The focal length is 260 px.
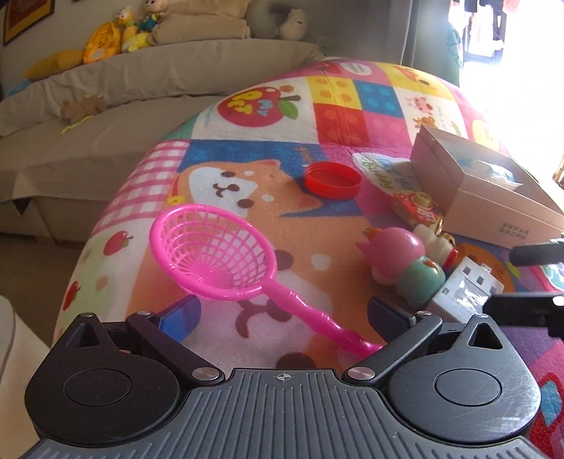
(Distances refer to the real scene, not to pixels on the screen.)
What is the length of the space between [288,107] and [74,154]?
678mm

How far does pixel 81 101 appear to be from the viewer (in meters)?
0.890

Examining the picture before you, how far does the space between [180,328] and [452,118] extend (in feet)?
2.202

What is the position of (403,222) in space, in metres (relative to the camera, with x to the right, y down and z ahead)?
(0.125, -0.011, 0.252)

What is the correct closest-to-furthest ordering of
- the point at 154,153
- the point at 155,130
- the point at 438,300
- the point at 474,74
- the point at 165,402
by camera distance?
the point at 165,402 < the point at 438,300 < the point at 154,153 < the point at 155,130 < the point at 474,74

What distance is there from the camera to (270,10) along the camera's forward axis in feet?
3.036

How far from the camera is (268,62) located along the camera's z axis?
0.985 m

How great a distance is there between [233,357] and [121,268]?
0.115 metres

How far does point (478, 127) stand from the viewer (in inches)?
19.87

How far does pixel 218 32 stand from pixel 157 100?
42.0 centimetres

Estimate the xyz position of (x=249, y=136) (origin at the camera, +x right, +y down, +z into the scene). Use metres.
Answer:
(-0.051, -0.148, 0.385)

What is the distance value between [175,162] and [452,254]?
32.3cm

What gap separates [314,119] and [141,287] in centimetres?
37.5

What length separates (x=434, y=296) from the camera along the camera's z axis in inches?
6.10

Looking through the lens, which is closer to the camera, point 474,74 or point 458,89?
point 458,89

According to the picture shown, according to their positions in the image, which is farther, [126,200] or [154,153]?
[154,153]

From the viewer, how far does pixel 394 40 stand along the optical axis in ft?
2.239

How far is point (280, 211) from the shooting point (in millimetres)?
249

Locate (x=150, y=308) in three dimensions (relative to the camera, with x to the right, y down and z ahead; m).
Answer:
(-0.086, 0.049, 0.151)

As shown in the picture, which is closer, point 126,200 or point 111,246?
point 111,246

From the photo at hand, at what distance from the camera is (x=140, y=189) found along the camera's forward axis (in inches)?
10.31

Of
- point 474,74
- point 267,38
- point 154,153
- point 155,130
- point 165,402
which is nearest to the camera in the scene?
point 165,402

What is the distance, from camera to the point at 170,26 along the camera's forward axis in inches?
34.11
